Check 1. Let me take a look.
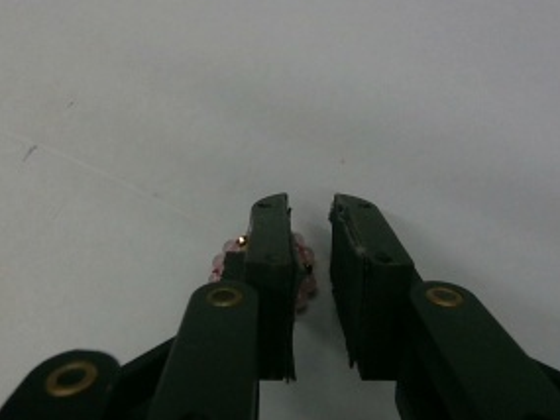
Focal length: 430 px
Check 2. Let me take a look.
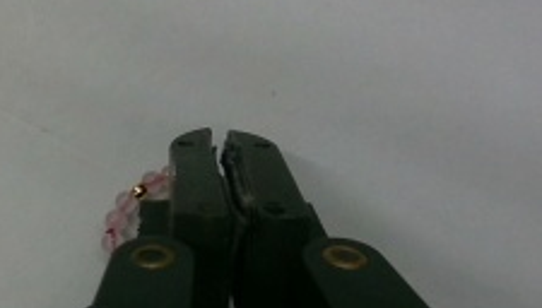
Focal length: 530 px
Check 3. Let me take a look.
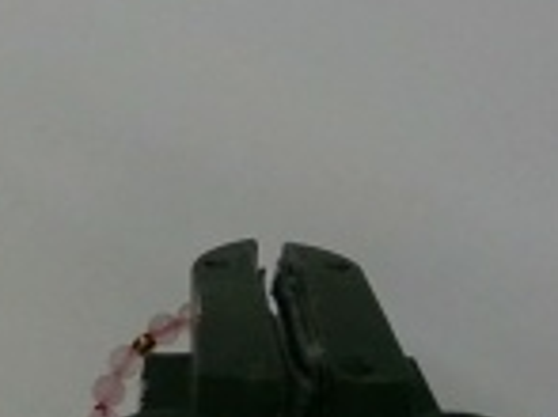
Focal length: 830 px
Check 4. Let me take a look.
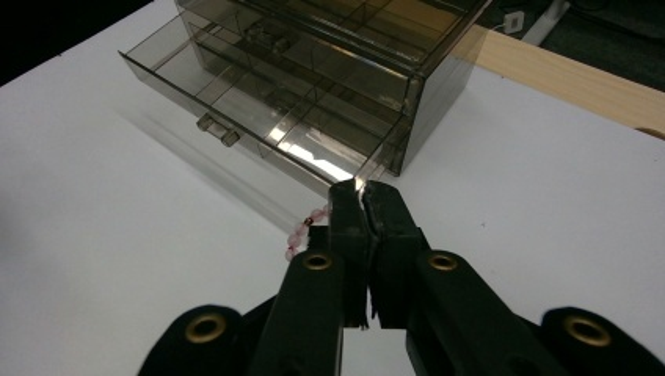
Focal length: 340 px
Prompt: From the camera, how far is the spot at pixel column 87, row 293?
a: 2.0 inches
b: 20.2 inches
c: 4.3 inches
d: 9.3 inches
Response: d

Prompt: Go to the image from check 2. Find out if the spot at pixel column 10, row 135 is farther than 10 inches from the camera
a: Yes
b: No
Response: b

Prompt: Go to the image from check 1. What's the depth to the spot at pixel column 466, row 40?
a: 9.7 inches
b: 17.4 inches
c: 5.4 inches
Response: c

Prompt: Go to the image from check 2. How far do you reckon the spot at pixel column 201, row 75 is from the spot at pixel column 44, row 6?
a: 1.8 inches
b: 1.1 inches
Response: a

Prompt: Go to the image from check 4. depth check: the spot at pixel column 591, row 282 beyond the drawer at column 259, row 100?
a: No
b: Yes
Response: a

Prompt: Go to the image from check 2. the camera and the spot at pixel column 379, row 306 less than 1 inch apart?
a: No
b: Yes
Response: a

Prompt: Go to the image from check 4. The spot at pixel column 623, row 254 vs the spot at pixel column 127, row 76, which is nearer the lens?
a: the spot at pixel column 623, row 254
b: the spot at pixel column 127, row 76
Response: a

